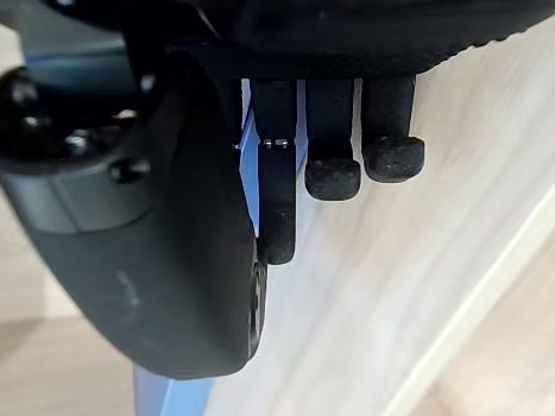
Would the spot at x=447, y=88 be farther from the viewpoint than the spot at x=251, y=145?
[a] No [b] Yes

a

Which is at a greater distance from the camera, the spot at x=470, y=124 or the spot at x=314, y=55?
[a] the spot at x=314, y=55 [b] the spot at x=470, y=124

b

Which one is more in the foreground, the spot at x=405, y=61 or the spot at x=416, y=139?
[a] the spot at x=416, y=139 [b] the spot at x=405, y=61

b

